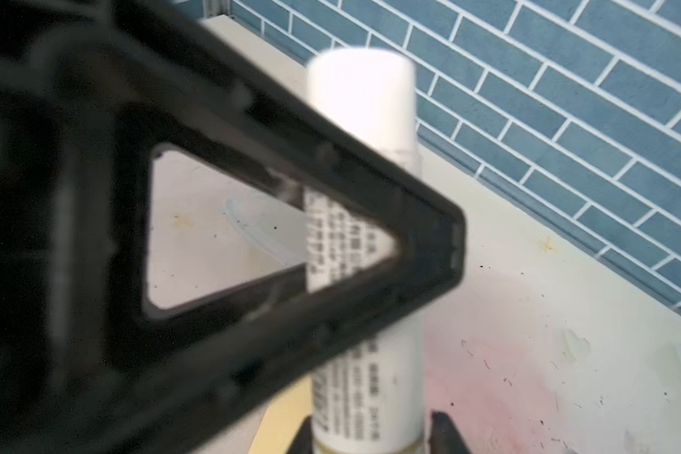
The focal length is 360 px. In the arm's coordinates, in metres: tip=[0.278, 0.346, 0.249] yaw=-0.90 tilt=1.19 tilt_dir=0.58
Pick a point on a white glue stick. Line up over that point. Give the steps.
White glue stick: pixel (364, 110)
Where the gripper would land: (368, 433)
Error right in the picture ≈ -0.016 m
Error up in the picture ≈ 0.037 m
Picture right, in the arm's axes = (cos(yaw), sin(yaw)) = (cos(-0.90), sin(-0.90)) = (0.622, -0.783)
Picture up, in the arm's axes = (-sin(yaw), cos(yaw)) = (0.783, 0.622)
Move = error right * picture right + error up * picture up = -0.016 * (0.622, -0.783) + 0.037 * (0.783, 0.622) = (0.019, 0.036) m
Goal = tip + move = (0.278, 0.346) + (0.019, 0.036) = (0.297, 0.382) m
Distance to move = sqrt(0.019^2 + 0.036^2) = 0.041 m
Lined up to begin with (within 0.02 m)? 0.041 >= 0.02, so no
